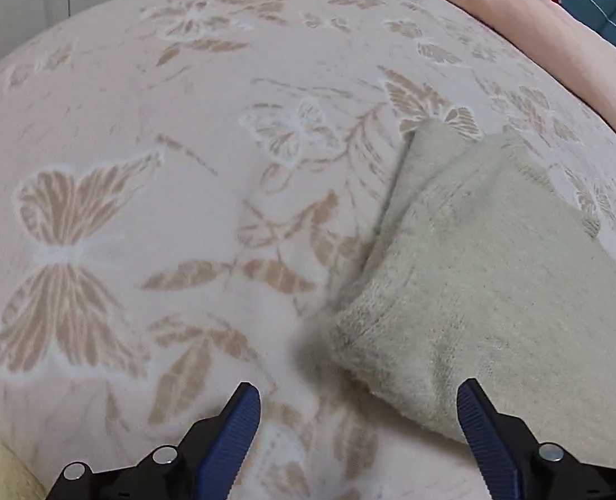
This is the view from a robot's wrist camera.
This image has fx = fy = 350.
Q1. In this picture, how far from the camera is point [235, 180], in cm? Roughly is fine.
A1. ~19 centimetres

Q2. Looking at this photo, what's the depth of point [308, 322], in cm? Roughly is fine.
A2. ~16 centimetres

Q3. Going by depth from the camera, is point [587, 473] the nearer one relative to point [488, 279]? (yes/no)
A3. Yes

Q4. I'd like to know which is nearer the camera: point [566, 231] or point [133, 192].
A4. Point [133, 192]

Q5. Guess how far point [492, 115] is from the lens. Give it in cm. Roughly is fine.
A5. ~35 centimetres

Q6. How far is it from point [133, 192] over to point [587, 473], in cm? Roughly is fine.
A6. ~22 centimetres

